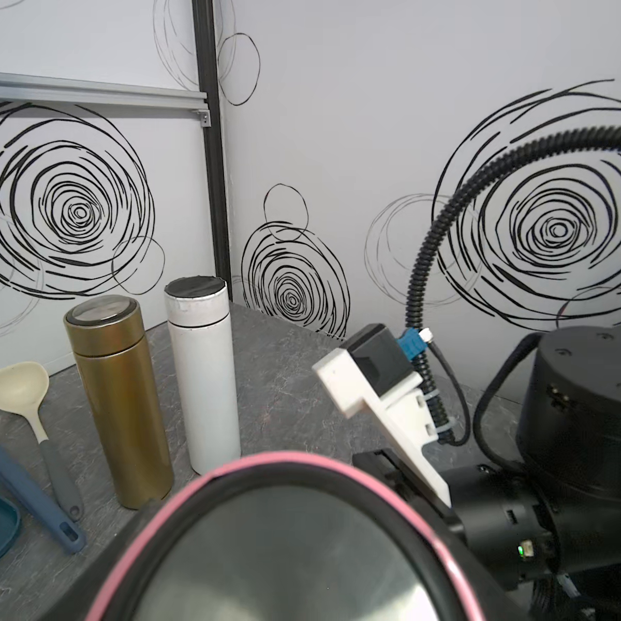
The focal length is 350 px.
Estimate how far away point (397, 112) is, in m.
0.557
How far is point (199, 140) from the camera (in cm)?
77.6
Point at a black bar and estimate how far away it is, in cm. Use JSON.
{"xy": [222, 208], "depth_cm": 84.0}
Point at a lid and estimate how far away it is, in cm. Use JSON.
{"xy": [104, 324], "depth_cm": 29.8}
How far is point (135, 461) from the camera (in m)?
0.364
